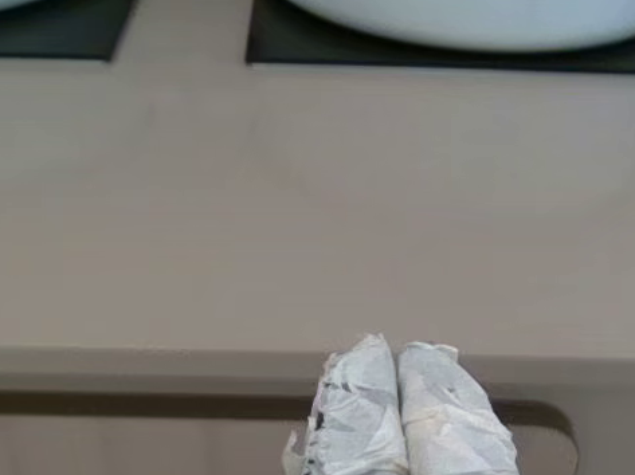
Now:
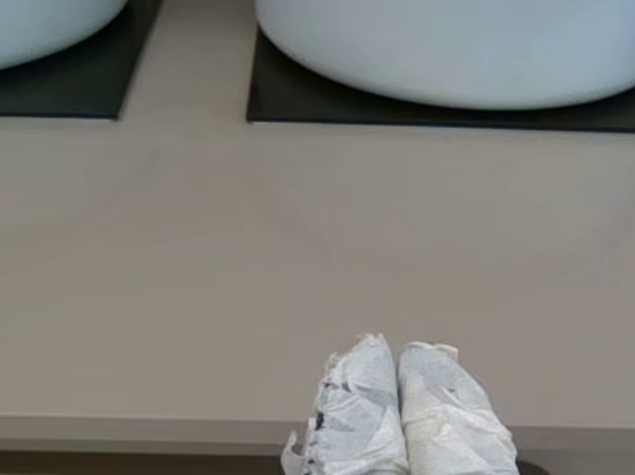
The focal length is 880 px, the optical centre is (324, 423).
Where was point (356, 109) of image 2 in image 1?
[360, 51]
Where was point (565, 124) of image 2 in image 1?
[577, 65]
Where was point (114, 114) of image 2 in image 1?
[108, 56]
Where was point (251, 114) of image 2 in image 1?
[251, 56]
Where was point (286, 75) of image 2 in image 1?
[287, 18]
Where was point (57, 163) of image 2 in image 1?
[46, 102]
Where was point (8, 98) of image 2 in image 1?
out of view
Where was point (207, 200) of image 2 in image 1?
[204, 138]
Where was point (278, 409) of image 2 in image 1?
[278, 342]
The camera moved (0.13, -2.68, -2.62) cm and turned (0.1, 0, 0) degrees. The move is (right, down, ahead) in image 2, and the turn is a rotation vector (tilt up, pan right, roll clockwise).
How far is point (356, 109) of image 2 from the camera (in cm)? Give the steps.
In image 1: (360, 51)
Lens distortion: small
With the camera's turn undone = (360, 51) rotated by (-0.1, 0, 0) degrees = (360, 53)
Shift in y = 53 - 109 = -56 px
Pixels from centre = 53 - 423 = -370 px
Depth = (focal length · move down - pixels from centre · move ahead) / shift = (880 · (-2.68) - (-370) · (-2.62)) / (-56) = (-2358.4 - 969.4) / (-56) = -3327.8 / (-56) = 59.4 cm
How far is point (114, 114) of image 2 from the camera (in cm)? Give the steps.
In image 1: (108, 56)
Lens distortion: small
With the camera's turn undone = (108, 56) rotated by (-0.1, 0, 0) degrees = (108, 58)
Shift in y = 58 - 114 = -56 px
Pixels from centre = 58 - 423 = -365 px
Depth = (focal length · move down - pixels from centre · move ahead) / shift = (880 · (-2.68) - (-365) · (-2.62)) / (-56) = (-2358.4 - 956.3) / (-56) = -3314.7 / (-56) = 59.2 cm
